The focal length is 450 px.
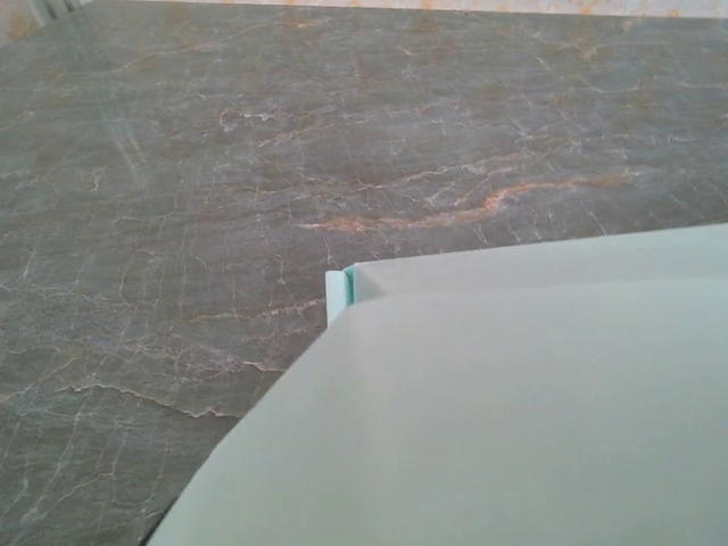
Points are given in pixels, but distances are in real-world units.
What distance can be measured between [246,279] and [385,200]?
0.269 ft

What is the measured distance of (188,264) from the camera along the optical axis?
209 millimetres

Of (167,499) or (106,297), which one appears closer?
(167,499)

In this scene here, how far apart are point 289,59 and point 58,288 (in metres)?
0.251

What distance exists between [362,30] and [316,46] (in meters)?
0.049

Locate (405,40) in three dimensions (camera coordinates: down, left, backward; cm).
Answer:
(-19.6, -3.9, -37.3)

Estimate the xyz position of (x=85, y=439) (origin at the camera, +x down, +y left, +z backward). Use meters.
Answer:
(0.058, 0.095, -0.154)

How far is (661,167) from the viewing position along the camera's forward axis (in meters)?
0.239

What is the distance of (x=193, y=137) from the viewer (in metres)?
0.286

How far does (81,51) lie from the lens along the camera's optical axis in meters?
0.396

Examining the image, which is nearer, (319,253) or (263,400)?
(263,400)

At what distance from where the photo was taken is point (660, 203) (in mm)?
220

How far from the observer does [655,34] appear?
0.355 m

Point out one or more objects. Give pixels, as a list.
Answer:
- paper box (512, 398)

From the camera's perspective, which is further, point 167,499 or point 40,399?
point 40,399

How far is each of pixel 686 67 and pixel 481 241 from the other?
0.243m

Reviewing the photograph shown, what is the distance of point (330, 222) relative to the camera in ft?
0.732

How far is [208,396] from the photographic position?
0.533 feet
